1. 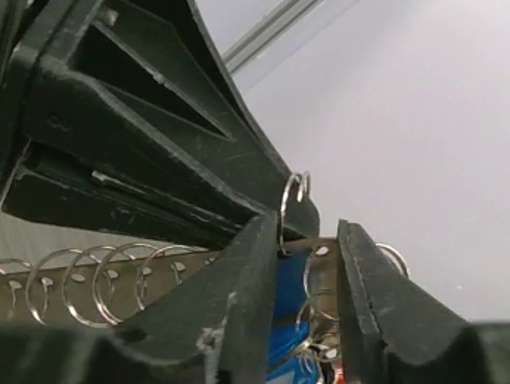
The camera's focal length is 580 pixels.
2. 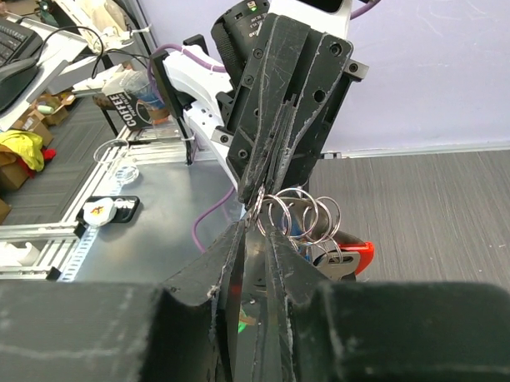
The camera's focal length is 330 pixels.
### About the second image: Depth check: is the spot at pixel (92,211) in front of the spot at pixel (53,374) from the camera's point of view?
no

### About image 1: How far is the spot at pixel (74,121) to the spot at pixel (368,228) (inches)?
about 28.5 inches

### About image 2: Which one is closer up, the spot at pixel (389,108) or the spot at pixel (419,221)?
the spot at pixel (419,221)

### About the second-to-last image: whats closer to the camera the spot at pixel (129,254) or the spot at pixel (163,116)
the spot at pixel (163,116)

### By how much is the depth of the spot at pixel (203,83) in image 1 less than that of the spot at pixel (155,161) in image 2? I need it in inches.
28.9 inches

